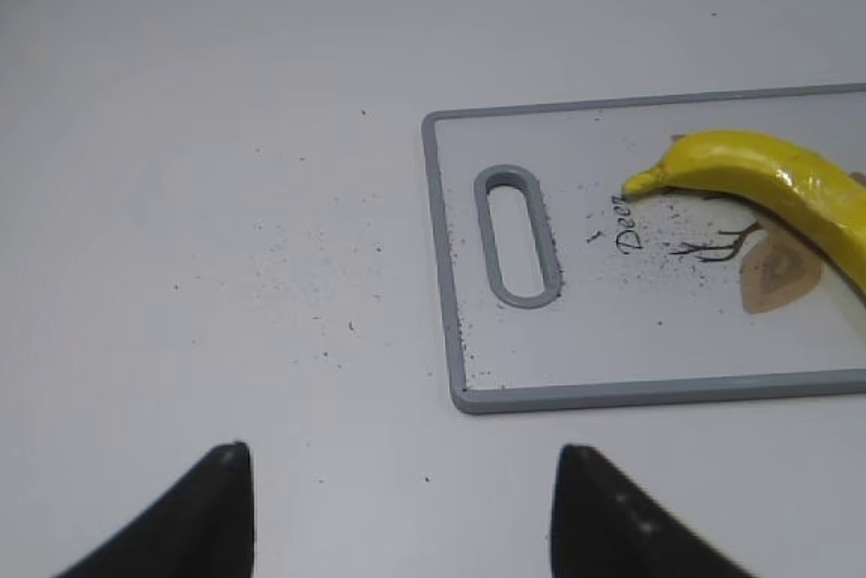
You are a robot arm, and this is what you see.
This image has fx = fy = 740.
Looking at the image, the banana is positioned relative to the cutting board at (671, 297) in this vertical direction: up.
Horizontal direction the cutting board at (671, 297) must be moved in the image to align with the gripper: left.
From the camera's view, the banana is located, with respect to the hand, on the right.
